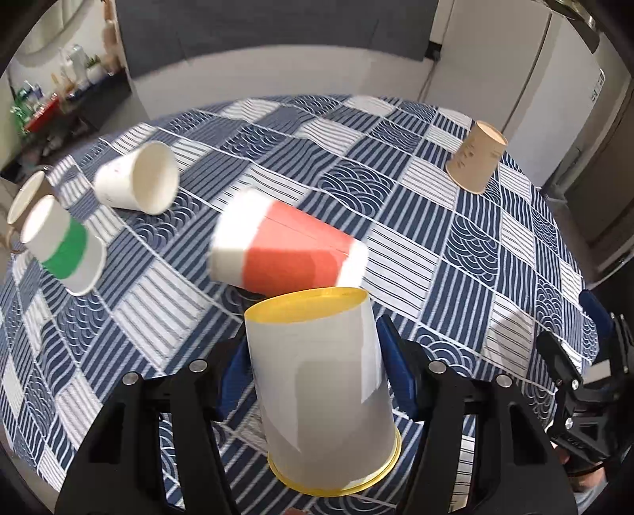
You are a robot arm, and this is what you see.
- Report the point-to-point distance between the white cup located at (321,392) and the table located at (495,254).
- 10.3 inches
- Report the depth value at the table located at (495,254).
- 9.0 inches
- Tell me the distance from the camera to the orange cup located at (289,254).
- 5.5 inches
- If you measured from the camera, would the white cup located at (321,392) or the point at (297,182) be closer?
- the white cup located at (321,392)
